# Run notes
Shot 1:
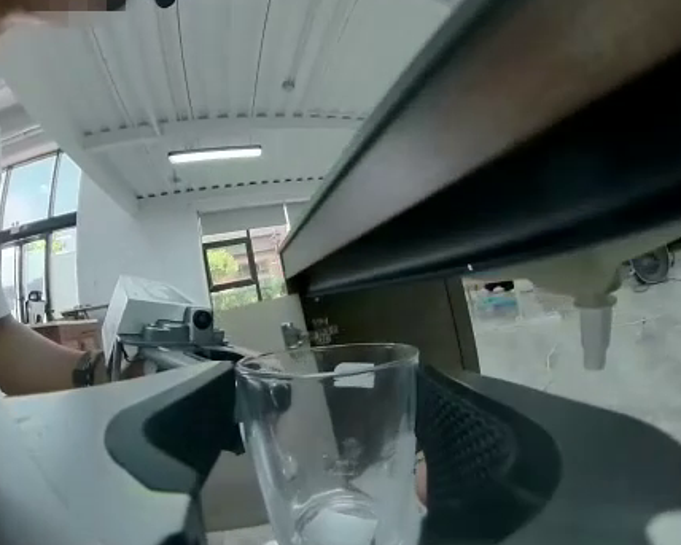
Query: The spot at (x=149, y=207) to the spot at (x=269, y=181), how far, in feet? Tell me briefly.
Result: I'd say 7.8 feet.
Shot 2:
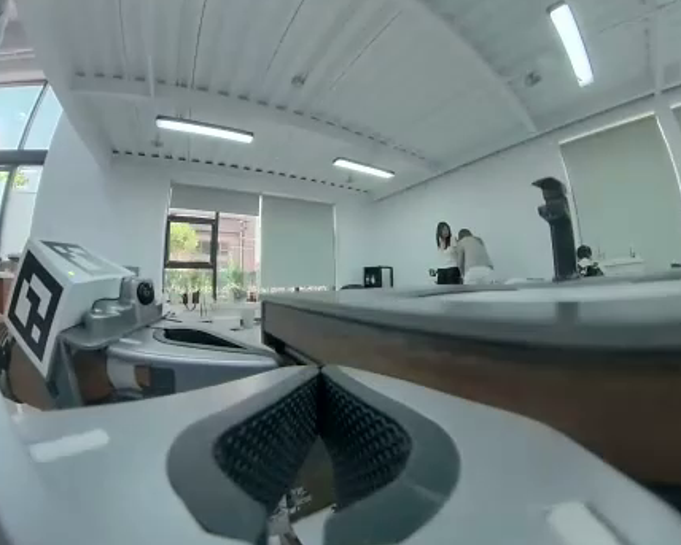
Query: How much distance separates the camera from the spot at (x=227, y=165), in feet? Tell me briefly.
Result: 13.0 feet.
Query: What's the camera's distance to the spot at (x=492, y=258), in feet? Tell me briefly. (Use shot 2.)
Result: Its depth is about 11.8 feet.
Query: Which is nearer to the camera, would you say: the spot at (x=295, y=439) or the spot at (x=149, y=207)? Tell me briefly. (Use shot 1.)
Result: The spot at (x=295, y=439) is in front.
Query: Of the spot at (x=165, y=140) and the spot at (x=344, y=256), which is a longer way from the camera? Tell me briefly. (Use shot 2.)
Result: The spot at (x=344, y=256) is more distant.
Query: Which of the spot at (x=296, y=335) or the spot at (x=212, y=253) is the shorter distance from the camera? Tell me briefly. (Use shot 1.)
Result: The spot at (x=296, y=335) is closer.
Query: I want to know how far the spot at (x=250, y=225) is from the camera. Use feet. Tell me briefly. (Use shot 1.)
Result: Somewhere near 15.0 feet.
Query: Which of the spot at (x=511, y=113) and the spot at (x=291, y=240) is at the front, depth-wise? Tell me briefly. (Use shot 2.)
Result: the spot at (x=511, y=113)
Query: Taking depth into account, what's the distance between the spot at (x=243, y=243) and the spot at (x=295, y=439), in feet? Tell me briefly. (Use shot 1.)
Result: 15.9 feet
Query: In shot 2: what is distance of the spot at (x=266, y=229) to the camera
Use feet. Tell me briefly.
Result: Depth: 15.3 feet.
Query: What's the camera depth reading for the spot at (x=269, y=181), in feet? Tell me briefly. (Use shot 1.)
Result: Depth: 14.7 feet.
